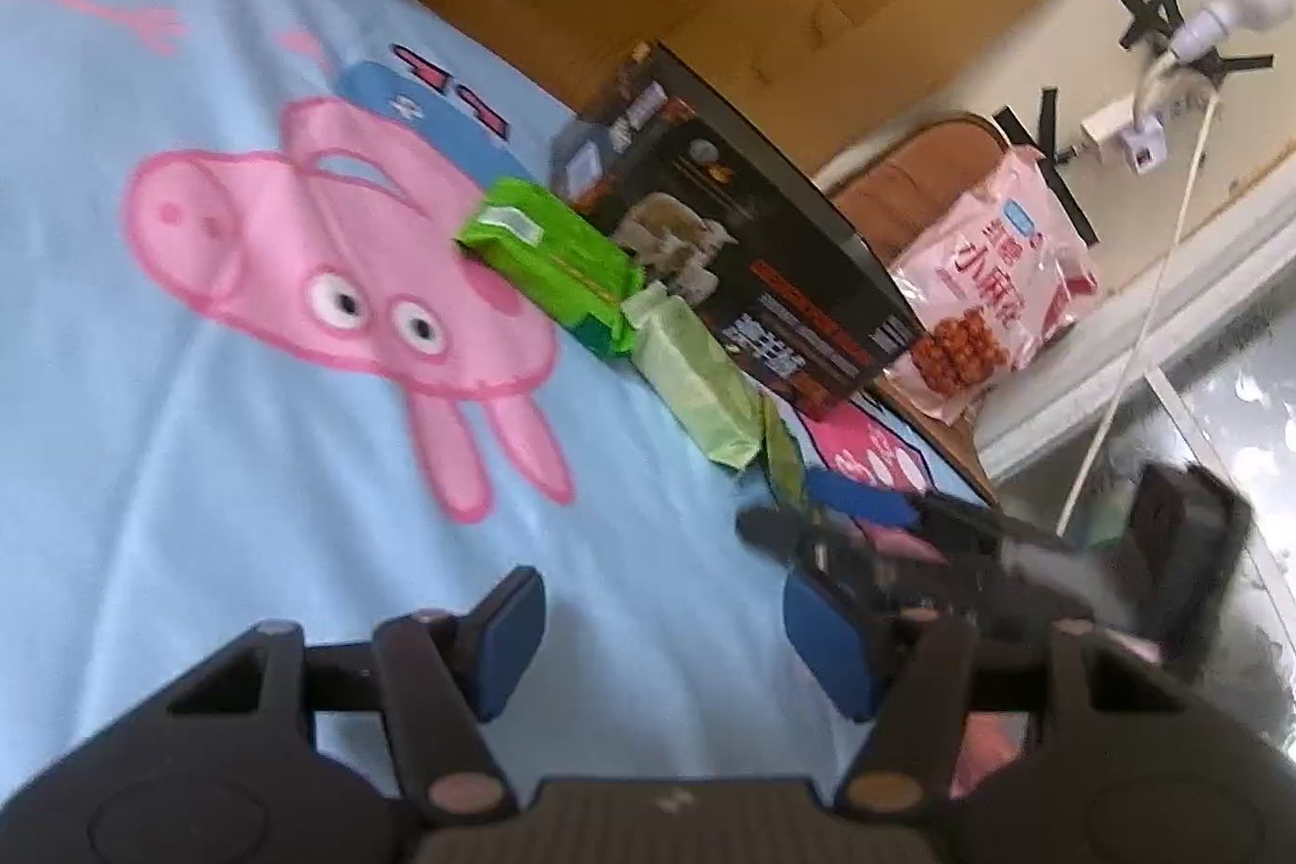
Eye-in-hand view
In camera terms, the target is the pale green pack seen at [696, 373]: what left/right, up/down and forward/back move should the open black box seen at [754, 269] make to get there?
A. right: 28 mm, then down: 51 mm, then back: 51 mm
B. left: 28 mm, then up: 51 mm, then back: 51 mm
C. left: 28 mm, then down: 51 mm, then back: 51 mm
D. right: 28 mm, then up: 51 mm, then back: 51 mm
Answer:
C.
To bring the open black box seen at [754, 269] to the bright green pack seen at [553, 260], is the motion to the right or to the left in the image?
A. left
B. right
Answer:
A.
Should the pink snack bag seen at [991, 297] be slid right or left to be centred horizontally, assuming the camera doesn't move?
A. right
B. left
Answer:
B.
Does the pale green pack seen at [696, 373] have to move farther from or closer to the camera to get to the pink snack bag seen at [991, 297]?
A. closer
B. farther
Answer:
B.
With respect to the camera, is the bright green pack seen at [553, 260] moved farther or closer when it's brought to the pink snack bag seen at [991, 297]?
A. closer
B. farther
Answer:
B.
